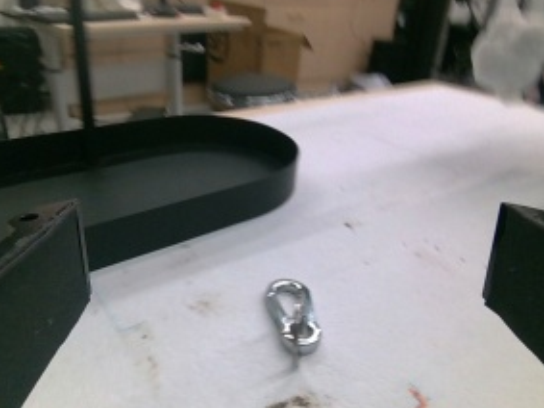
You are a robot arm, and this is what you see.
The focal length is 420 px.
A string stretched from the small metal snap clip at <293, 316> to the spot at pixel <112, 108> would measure 250.0 cm.
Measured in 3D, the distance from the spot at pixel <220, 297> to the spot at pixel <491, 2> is 393.4 cm.
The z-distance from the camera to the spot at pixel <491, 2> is 334.5 cm.
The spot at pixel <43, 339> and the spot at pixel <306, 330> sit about 14.5 cm from each other.
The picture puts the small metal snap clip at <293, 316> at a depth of 21.0 cm.
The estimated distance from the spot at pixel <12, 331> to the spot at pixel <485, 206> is 34.7 cm.
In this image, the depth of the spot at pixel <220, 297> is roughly 22.3 cm.
